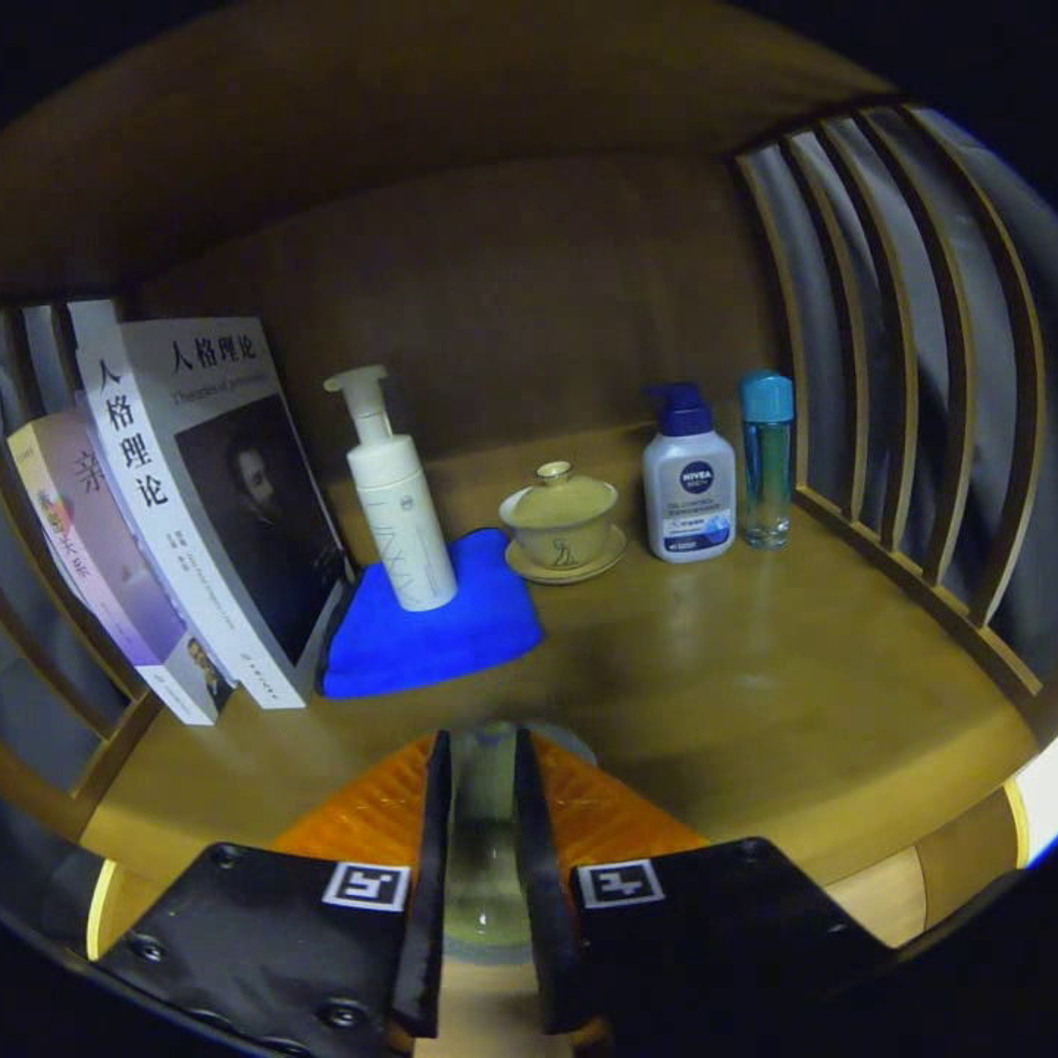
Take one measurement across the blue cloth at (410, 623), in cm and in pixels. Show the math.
Real size ~ 13.1 cm
Edges: (330, 650), (524, 585)
Size in pixels = sqrt((524 - 330)**2 + (650 - 585)**2) = 205 px
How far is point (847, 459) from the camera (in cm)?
27.5
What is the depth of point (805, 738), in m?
0.169
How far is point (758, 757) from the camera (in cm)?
17.0
